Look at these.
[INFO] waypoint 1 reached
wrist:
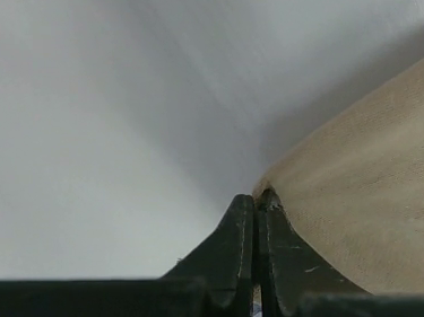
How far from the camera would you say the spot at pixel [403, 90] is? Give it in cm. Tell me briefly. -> 12 centimetres or so.
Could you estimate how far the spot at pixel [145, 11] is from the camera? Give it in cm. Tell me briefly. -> I'd say 14 centimetres.
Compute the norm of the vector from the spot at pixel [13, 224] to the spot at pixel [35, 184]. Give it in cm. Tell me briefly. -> Just about 4 centimetres.
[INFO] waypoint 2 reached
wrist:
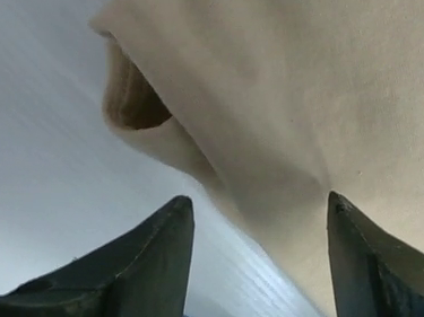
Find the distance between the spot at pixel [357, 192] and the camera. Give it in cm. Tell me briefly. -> Roughly 17 centimetres.
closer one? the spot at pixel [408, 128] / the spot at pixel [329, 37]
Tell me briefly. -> The spot at pixel [329, 37], it seems.
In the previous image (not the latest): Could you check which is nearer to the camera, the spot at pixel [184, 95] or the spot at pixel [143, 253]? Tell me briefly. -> Looks like the spot at pixel [184, 95].
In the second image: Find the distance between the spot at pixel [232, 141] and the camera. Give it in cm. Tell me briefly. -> That's 15 centimetres.
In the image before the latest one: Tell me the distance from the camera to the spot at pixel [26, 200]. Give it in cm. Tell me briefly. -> It's roughly 21 centimetres from the lens.
